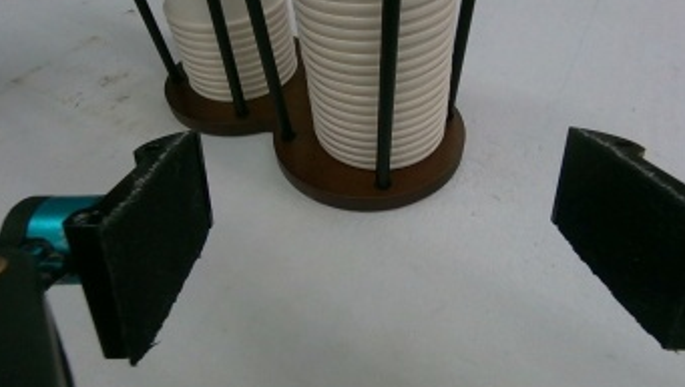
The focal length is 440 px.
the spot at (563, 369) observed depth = 0.16 m
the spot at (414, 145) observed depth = 0.22 m
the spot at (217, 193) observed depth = 0.23 m
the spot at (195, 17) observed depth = 0.23 m
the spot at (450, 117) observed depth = 0.24 m
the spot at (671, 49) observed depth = 0.30 m
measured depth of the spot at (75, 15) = 0.40 m
